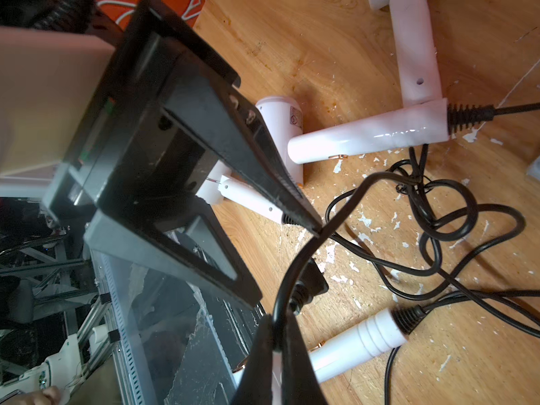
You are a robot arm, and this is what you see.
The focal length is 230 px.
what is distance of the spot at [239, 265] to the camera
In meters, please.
0.133 m

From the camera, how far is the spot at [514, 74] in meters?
0.206 m

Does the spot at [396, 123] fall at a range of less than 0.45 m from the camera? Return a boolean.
true

